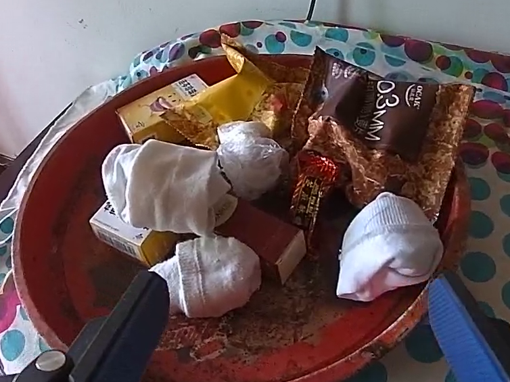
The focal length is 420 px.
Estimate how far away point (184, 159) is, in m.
0.238
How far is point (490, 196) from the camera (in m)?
0.291
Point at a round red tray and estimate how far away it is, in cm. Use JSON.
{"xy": [298, 339], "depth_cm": 22.2}
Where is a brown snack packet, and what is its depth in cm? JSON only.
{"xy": [396, 135], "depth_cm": 25.4}
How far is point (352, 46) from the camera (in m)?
0.431
